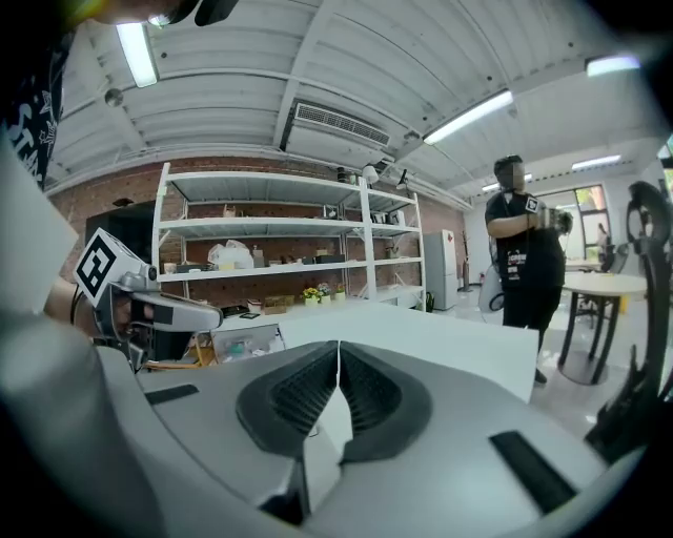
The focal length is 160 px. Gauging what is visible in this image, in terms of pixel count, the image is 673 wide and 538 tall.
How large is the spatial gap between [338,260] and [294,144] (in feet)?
5.251

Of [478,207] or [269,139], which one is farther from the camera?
[478,207]

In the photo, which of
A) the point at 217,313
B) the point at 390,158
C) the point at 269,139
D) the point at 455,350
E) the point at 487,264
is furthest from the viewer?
the point at 487,264

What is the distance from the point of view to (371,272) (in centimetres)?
169.4

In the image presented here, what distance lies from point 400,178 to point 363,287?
2.091 metres

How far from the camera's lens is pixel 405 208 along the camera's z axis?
307.1cm

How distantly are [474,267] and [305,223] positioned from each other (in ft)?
17.636

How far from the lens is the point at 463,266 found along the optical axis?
4.009 meters

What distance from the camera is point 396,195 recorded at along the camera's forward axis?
1.972 meters

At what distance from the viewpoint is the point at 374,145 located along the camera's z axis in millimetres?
1900

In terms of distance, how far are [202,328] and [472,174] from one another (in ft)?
15.016

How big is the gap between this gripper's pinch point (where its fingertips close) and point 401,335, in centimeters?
47.7

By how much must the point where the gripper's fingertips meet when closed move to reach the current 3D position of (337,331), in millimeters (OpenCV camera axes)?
(-2, 197, 469)

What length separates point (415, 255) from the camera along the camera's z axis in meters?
3.116

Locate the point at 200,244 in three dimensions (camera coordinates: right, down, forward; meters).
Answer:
(-1.584, -0.242, 1.463)

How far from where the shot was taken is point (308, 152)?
1.902 m

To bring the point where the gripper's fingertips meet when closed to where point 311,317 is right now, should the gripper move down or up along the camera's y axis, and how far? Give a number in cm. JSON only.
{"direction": "down", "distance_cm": 20.3}

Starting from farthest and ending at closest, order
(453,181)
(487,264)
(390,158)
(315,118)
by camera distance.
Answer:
1. (487,264)
2. (453,181)
3. (390,158)
4. (315,118)

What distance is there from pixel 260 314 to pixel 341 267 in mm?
871

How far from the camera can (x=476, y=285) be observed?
4145 millimetres

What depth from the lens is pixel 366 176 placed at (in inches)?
72.30

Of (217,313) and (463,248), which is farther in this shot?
(463,248)

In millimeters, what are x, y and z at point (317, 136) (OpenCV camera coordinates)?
(-270, -1564, 1596)

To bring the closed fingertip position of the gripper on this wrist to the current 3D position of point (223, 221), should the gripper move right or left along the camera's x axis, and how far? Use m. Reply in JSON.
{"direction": "left", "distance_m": 0.920}

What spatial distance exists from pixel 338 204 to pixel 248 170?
1301mm

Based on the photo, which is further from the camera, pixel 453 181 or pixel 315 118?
pixel 453 181

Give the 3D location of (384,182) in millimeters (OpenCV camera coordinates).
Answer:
(871, -1618, 2817)
